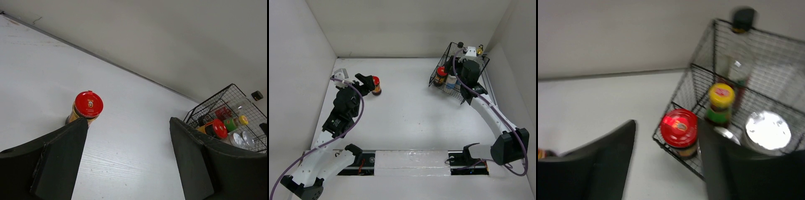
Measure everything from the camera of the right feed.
Work out how far the point at x=620, y=168 is from the camera's viewpoint. Answer in m. A rough figure will do. Format: JSON
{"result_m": 0.10}
Work out how far the point at x=718, y=5 is from the camera's viewpoint. Answer in m. A rough figure will do. Format: JSON
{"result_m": 0.39}
Work out how far the point at x=678, y=134 is from the camera's viewpoint. Answer in m. A rough figure will do. Format: JSON
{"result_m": 0.26}
Work out how far the point at x=580, y=134 is from the camera's viewpoint. Answer in m. A rough figure will do. Format: JSON
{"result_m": 0.50}
Work out how far the point at x=682, y=21 is from the camera's viewpoint. Answer in m. A rough figure will do. Format: JSON
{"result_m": 0.43}
